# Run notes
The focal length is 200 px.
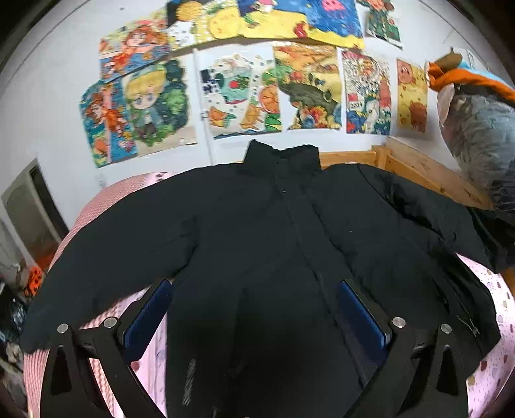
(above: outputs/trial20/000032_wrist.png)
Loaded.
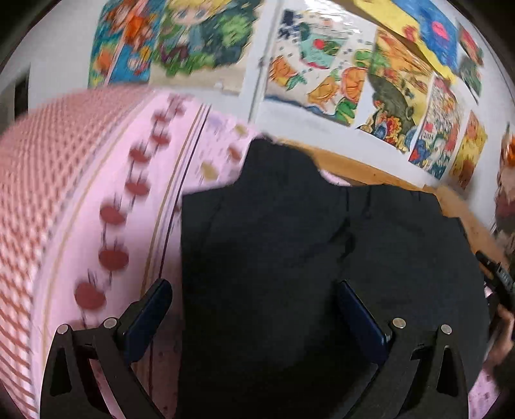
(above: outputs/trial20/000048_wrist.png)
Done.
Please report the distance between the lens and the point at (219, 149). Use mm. 187 millimetres, roughly.
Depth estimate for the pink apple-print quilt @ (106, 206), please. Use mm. About 94 millimetres from the camera.
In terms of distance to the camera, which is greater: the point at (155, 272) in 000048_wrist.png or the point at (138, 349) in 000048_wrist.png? I'd go with the point at (155, 272) in 000048_wrist.png.
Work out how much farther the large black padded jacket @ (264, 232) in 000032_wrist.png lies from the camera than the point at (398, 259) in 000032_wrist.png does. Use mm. 100 millimetres farther.
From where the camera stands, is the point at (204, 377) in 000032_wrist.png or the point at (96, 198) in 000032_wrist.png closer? The point at (204, 377) in 000032_wrist.png is in front.
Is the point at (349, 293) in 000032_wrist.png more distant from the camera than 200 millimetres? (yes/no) No.
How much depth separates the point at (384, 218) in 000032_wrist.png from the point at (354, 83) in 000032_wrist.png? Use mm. The point at (354, 83) in 000032_wrist.png sits 209 millimetres further back.
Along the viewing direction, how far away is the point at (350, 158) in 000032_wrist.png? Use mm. Somewhere near 693 millimetres.
